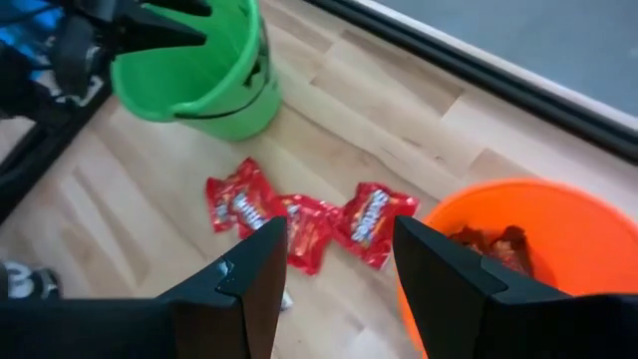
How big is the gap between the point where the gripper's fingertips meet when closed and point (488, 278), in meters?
0.051

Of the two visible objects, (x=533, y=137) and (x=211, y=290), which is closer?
(x=211, y=290)

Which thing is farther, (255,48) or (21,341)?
(255,48)

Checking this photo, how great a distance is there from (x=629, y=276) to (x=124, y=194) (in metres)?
0.538

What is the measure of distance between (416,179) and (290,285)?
178 mm

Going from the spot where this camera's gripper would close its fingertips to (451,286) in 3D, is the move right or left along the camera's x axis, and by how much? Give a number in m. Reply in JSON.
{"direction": "right", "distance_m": 0.018}

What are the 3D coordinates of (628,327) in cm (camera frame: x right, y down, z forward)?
(3.4, 1.7, 3.5)

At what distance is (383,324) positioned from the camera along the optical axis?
31.4cm

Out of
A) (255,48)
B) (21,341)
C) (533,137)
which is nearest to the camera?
(21,341)

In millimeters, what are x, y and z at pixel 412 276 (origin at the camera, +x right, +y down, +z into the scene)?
(26, 28, 90)

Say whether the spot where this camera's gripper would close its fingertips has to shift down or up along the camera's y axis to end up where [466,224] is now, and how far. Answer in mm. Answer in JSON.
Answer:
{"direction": "down", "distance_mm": 21}

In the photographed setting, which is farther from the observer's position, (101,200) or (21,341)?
(101,200)

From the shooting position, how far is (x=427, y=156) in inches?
13.64

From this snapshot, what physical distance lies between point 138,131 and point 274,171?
24.4 centimetres

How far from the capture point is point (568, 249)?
238mm

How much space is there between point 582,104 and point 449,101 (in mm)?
121

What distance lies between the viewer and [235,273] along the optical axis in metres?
0.066

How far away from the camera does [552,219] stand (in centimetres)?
22.9

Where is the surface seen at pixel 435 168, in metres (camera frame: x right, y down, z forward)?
(0.124, -0.009, 0.340)

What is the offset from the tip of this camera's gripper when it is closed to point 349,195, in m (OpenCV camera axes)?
(0.024, 0.003, 0.251)

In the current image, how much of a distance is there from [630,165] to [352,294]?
28.4 cm

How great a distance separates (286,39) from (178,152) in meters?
0.217

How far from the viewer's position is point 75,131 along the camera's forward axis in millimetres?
518

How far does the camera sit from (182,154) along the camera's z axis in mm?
446

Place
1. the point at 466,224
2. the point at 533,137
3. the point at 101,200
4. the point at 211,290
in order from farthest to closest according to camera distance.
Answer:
the point at 101,200 > the point at 533,137 > the point at 466,224 > the point at 211,290

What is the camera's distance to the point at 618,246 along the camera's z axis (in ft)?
0.651

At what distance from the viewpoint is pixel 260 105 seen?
1.173ft
